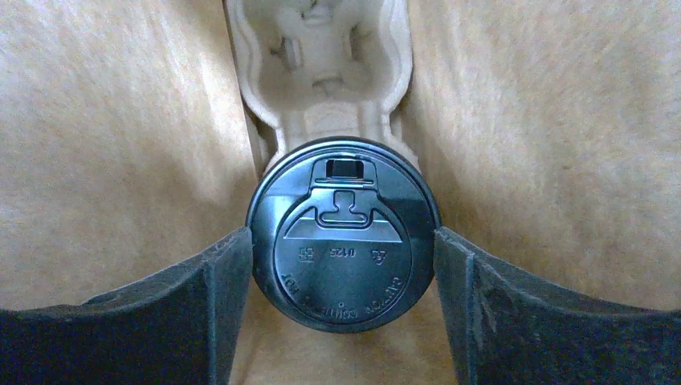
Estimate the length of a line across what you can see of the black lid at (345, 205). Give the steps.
Actual size ≈ 8.4 cm
Edges: (329, 330), (354, 138)
Size in pixels = sqrt((354 - 329)^2 + (330 - 138)^2) = 194 px
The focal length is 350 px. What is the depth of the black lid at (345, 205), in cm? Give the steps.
Distance from the camera = focal length * actual size / size in pixels = 350 * 8.4 / 194 = 15.2 cm
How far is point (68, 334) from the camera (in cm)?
5.1
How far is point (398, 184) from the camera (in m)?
0.145
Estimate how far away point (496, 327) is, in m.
0.088
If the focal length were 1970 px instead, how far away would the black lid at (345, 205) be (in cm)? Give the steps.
Distance from the camera = focal length * actual size / size in pixels = 1970 * 8.4 / 194 = 85.3 cm
